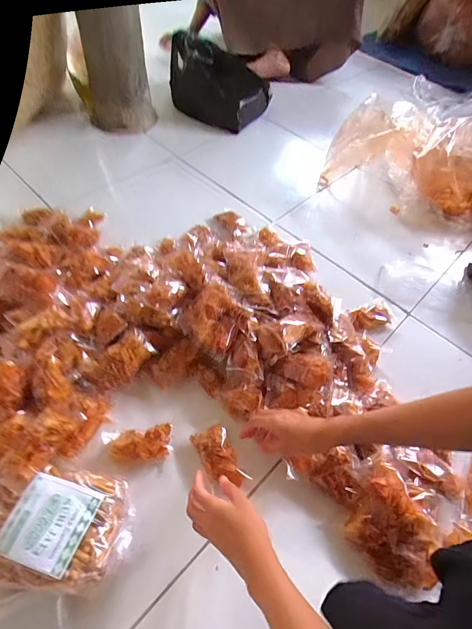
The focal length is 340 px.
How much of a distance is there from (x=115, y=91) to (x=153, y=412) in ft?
3.11

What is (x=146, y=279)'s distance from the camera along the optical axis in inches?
27.27

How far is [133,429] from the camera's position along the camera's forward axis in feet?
1.80

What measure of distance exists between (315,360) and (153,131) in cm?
102.7

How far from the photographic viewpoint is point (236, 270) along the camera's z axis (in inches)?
25.79

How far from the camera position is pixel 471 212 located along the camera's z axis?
910mm

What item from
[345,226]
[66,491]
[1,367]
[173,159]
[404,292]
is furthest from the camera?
[173,159]

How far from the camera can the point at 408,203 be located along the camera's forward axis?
940 millimetres

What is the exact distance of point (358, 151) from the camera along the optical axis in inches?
38.28

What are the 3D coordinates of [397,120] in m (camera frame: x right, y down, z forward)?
(0.536, -0.646, 1.146)

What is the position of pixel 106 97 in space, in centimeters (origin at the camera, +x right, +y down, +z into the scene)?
(-38.6, -64.7, 102.7)

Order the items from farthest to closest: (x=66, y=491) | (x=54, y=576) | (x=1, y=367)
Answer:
(x=1, y=367), (x=66, y=491), (x=54, y=576)

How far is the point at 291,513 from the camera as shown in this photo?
1.684 feet

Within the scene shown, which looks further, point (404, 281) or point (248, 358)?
point (404, 281)

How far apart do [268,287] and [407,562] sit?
18.24 inches

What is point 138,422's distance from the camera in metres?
0.56

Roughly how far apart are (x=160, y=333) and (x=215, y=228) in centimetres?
36.8

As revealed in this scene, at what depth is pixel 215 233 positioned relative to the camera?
84.4 centimetres

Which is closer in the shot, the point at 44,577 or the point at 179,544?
the point at 44,577

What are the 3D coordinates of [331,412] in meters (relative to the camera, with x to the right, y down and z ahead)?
(0.152, 0.155, 0.545)

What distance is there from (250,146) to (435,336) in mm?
908

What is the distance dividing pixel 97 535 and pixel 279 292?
457mm

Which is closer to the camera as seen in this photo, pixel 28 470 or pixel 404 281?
pixel 28 470
